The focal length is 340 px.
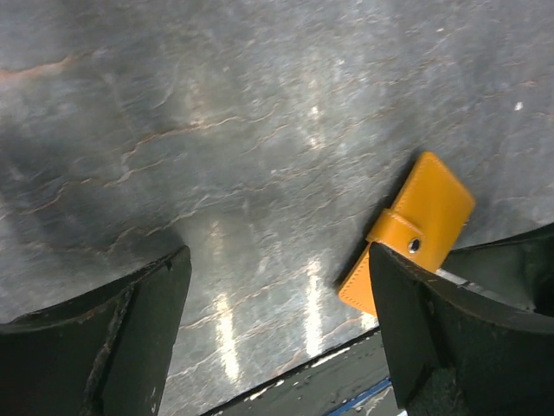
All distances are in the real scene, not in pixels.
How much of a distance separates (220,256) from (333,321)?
0.102 m

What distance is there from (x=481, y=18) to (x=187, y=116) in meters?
0.186

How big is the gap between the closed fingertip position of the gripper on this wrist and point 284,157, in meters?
0.046

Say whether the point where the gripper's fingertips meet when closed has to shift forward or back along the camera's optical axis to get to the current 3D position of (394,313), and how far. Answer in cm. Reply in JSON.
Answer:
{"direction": "back", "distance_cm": 3.3}

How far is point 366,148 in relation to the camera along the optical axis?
0.612 ft

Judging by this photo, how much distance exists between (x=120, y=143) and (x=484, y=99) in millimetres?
226

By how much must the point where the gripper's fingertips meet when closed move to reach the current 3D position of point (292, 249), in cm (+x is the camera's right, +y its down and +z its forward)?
(0.7, 0.2, 3.5)

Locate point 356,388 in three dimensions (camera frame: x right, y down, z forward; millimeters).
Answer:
(58, 141, 265)

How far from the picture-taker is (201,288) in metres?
0.163

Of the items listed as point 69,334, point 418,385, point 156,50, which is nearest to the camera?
point 69,334

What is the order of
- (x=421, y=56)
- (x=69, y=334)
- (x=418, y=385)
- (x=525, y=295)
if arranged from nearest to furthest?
(x=69, y=334) → (x=418, y=385) → (x=421, y=56) → (x=525, y=295)

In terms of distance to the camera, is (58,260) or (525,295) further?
(525,295)

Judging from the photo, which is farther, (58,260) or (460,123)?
(460,123)

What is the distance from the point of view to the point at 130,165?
0.421ft

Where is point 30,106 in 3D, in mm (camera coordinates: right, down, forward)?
(-80, -33, 107)

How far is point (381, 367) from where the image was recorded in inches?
10.76

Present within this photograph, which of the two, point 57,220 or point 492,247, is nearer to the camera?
point 57,220

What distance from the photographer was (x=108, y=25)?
0.111 metres

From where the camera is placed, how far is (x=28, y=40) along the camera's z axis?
0.102 metres

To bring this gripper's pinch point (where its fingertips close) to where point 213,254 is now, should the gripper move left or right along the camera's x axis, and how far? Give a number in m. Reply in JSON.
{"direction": "left", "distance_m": 0.030}

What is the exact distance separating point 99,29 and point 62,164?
0.047 m

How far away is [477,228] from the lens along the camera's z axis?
281mm

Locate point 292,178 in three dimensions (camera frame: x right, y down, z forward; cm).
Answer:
(0.5, -1.5, 16.8)

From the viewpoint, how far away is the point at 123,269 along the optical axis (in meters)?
0.140

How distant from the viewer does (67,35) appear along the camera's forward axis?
0.348 feet

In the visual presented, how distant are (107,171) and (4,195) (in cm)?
3.2
